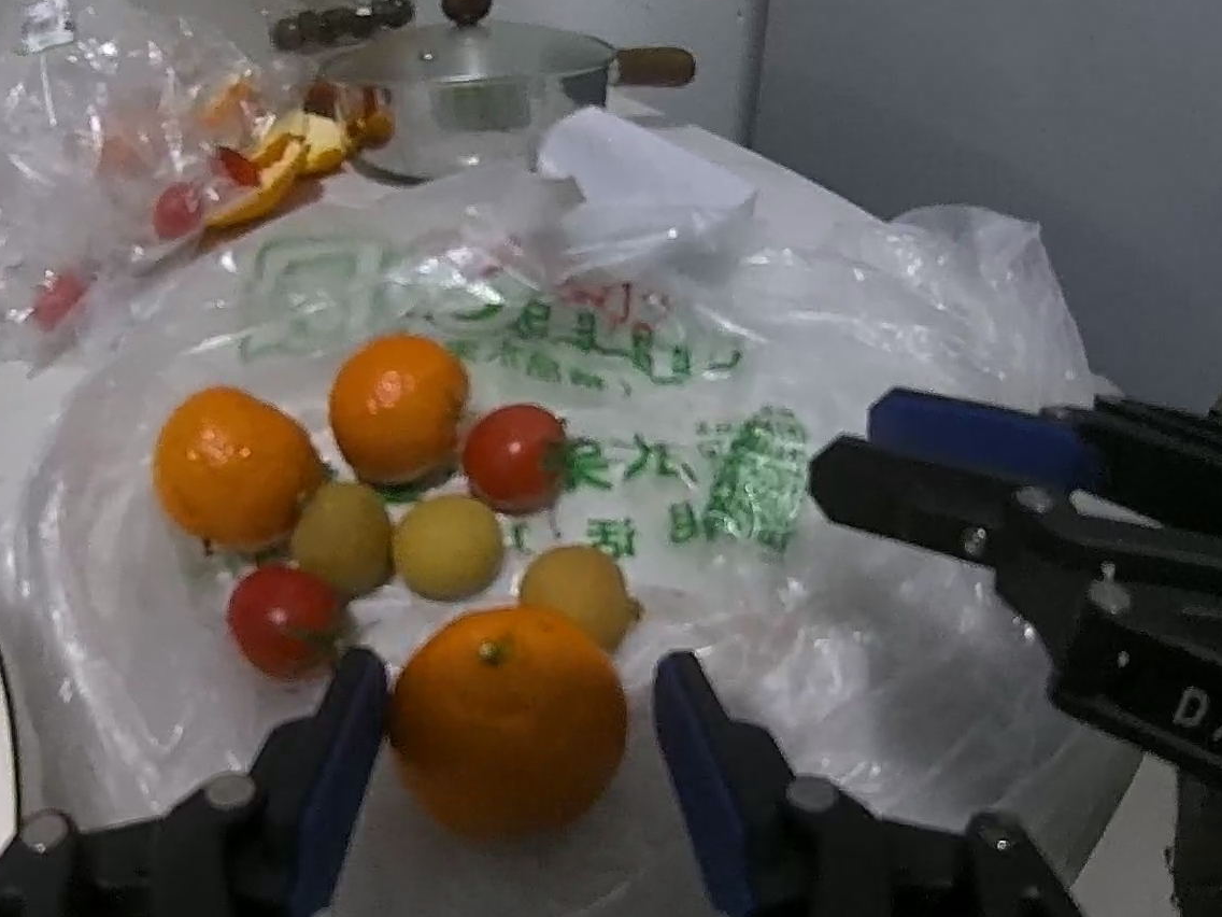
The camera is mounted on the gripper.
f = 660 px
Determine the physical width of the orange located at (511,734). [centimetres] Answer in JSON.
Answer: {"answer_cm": 4.2}
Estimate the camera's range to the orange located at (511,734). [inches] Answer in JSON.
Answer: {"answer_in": 3.9}
